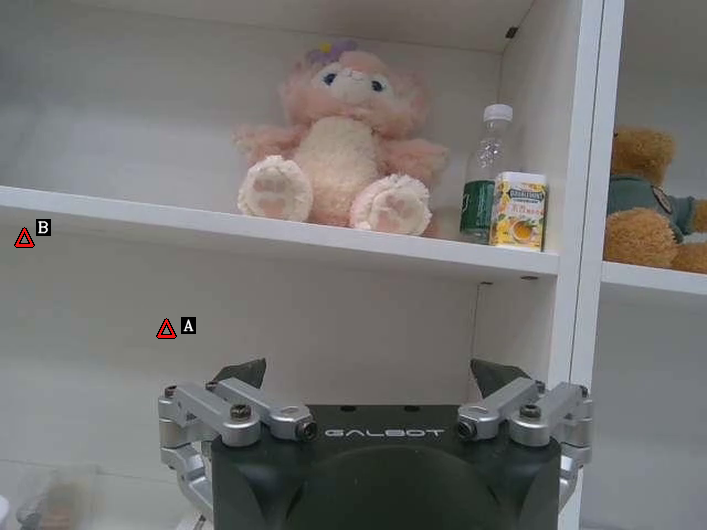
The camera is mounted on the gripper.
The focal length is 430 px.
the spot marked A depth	61 centimeters
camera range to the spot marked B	62 centimeters
